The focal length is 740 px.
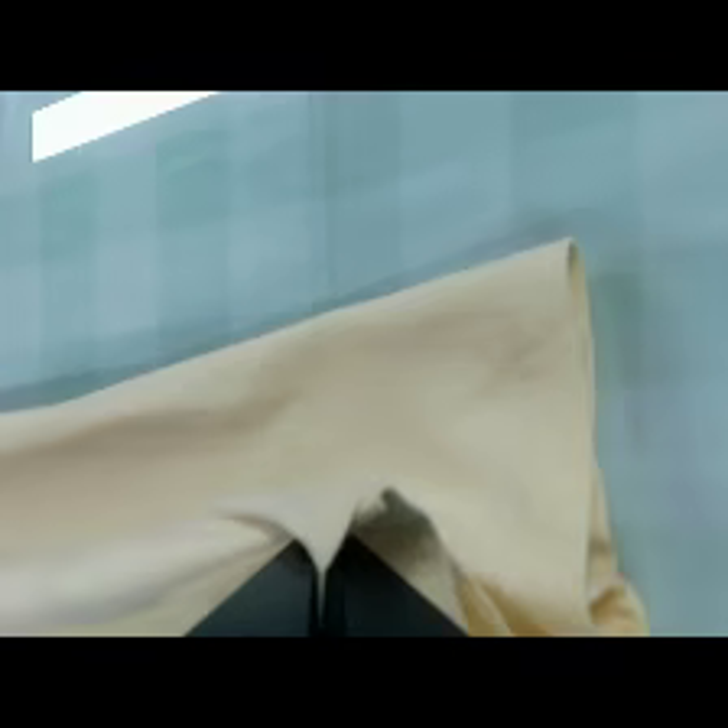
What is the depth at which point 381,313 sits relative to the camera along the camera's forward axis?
0.25m

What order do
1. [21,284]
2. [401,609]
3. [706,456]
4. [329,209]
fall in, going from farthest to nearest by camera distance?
[21,284] > [329,209] > [706,456] > [401,609]

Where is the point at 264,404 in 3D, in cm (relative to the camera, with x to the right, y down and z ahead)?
(-1.8, 0.0, 26.9)

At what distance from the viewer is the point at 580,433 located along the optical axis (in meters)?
0.22

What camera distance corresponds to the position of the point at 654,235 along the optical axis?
22.1 cm

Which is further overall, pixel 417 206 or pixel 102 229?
pixel 102 229

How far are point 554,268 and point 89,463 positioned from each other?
194mm

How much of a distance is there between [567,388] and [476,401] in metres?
0.03

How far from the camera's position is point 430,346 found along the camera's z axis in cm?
24.3

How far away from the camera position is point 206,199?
316 mm

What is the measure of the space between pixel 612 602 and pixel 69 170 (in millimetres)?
302

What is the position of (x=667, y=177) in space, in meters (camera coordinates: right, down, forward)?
(0.103, -0.067, 0.220)

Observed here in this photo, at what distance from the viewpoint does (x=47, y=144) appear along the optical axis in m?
0.37

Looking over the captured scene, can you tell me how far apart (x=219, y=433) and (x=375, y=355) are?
0.07m

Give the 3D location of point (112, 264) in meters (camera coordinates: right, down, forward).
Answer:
(-0.095, -0.065, 0.347)

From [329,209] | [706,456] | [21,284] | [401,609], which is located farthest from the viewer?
[21,284]

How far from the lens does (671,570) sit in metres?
0.21

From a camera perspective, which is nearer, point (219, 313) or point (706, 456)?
point (706, 456)

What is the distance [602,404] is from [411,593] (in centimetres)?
10.9

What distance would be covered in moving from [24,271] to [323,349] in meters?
0.20

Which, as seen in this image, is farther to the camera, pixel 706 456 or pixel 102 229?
pixel 102 229

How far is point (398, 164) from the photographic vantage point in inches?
10.51

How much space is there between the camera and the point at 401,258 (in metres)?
0.27
